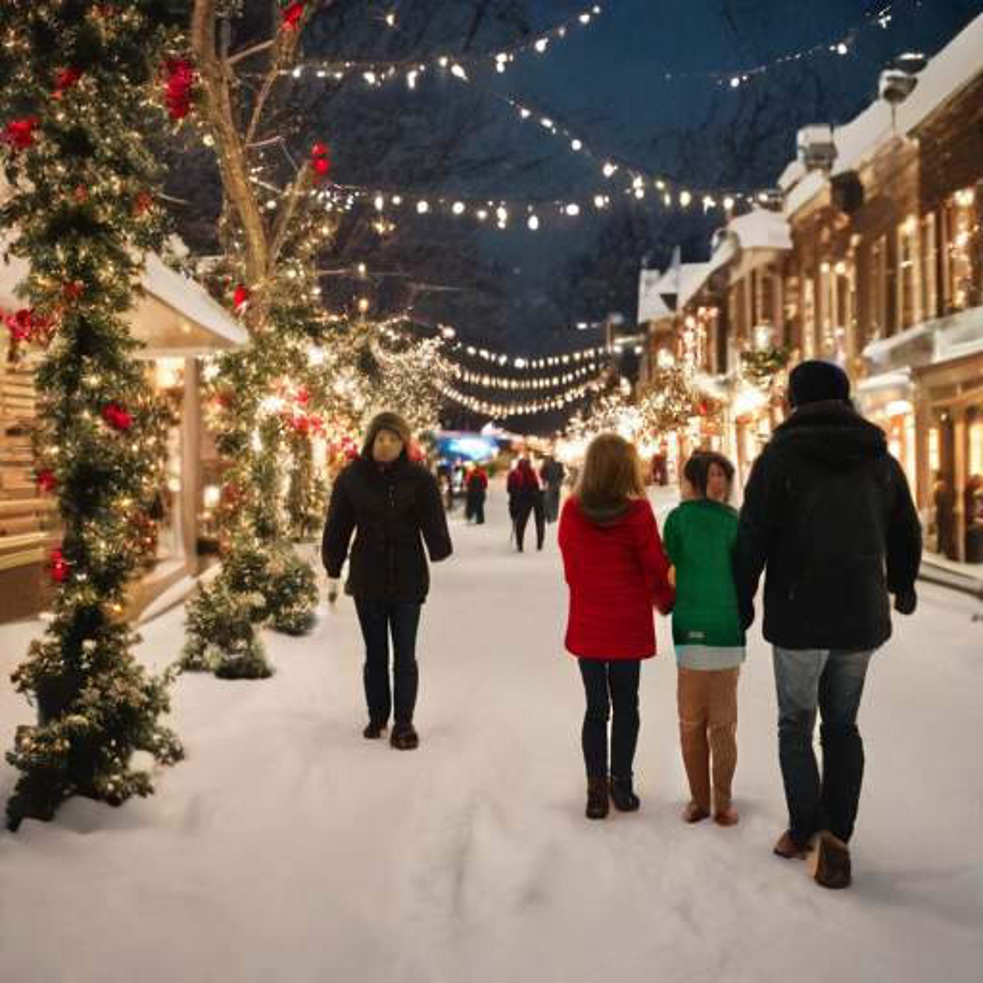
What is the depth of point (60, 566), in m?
5.082
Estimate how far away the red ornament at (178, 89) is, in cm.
626.6
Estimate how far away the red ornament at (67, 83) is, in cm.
491.0
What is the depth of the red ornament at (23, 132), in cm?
501.2
